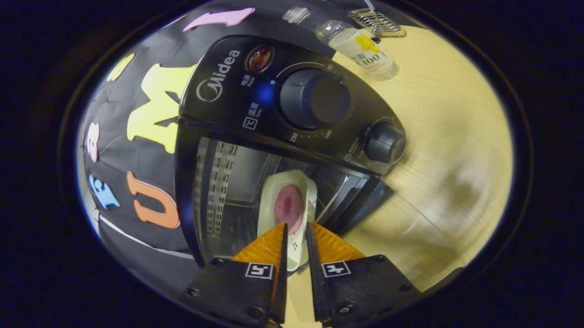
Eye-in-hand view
Operator: Tell me how far into the scene the spot at (387, 236) sits, measured from the camera. Use a full sentence.
Robot: The estimated depth of the spot at (387, 236) from the camera is 12.9 centimetres.
Operator: Need to know if the spot at (362, 212) is further from the camera than the spot at (378, 88). Reply YES or NO.
Robot: NO
Operator: What's farther from the viewpoint: the spot at (414, 197) or the spot at (388, 94)? Use a full sentence.
Robot: Measured from the camera, the farther of the spot at (414, 197) and the spot at (388, 94) is the spot at (388, 94).
Operator: what is distance of the spot at (395, 210) to the camera
Use a full sentence.
Robot: The depth of the spot at (395, 210) is 13.3 centimetres.
Operator: How far away from the viewer does the spot at (383, 200) sit? Use a full sentence.
Robot: Relative to the camera, the spot at (383, 200) sits at a depth of 13.5 centimetres.
